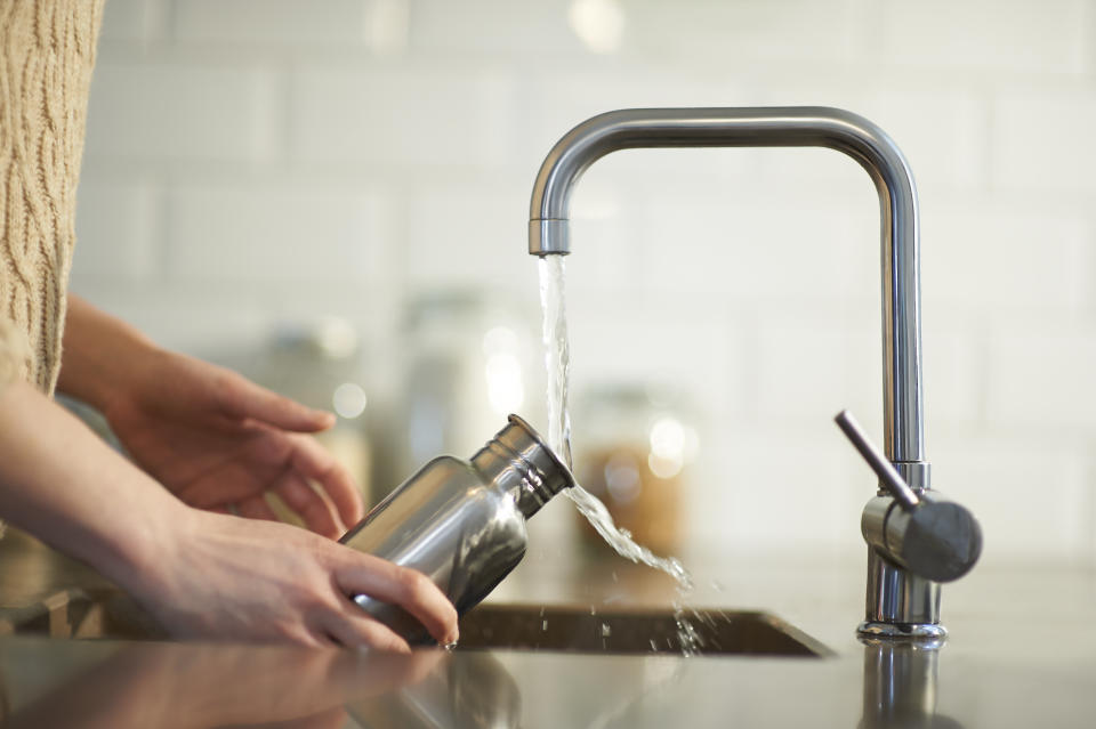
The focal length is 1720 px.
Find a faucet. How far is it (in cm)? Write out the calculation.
Location: (903, 325)
Endpoints: (688, 111), (962, 572)
Size in pixels = √((962 - 688)² + (572 - 111)²) = 536 px
Real size ≈ 30.4 cm
Depth = focal length × real size / size in pixels = 1720 × 30.4 / 536 = 97.6 cm
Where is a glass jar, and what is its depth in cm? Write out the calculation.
Location: (636, 461)
Endpoints: (617, 385), (659, 553)
Size in pixels = √((659 - 617)² + (553 - 385)²) = 173 px
Real size ≈ 15.4 cm
Depth = focal length × real size / size in pixels = 1720 × 15.4 / 173 = 153.1 cm
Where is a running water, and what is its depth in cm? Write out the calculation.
Location: (562, 444)
Endpoints: (538, 262), (685, 653)
Size in pixels = √((685 - 538)² + (653 - 262)²) = 418 px
Real size ≈ 25.0 cm
Depth = focal length × real size / size in pixels = 1720 × 25.0 / 418 = 102.9 cm
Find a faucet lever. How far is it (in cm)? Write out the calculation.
Location: (913, 521)
Endpoints: (833, 419), (964, 574)
Size in pixels = √((964 - 833)² + (574 - 419)²) = 203 px
Real size ≈ 10.5 cm
Depth = focal length × real size / size in pixels = 1720 × 10.5 / 203 = 89.0 cm
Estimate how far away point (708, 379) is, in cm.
159.7
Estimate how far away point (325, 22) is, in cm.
158.6
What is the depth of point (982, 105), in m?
1.609
